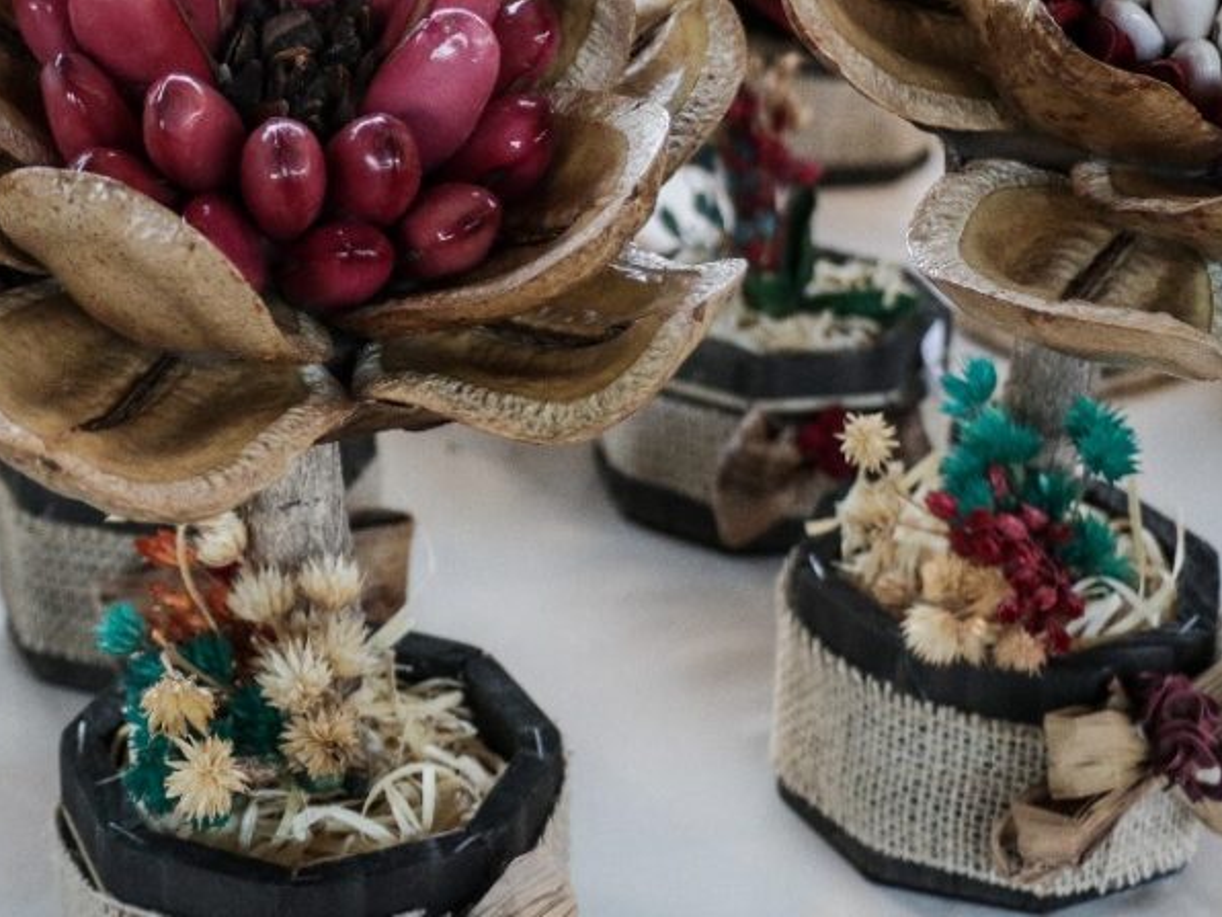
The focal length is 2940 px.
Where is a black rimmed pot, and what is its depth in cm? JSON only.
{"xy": [776, 390], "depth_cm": 78.9}
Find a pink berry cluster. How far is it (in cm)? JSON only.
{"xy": [300, 70], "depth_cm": 53.7}
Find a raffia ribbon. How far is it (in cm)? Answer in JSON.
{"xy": [1177, 755], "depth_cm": 60.9}
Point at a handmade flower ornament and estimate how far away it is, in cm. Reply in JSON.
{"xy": [267, 122], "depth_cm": 52.7}
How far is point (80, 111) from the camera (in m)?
0.527
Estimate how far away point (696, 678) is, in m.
0.738
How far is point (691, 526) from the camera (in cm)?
80.9
